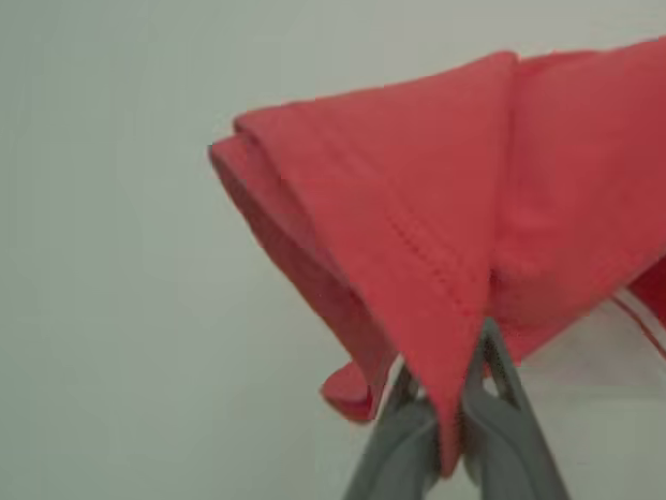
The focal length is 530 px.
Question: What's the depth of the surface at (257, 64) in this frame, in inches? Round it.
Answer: 16

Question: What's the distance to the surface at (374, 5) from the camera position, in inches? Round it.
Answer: 15

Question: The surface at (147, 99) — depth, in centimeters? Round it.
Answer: 39

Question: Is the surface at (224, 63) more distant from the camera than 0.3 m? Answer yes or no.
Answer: yes

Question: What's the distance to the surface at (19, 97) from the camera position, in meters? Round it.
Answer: 0.39

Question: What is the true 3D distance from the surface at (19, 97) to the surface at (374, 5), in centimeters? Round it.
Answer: 24

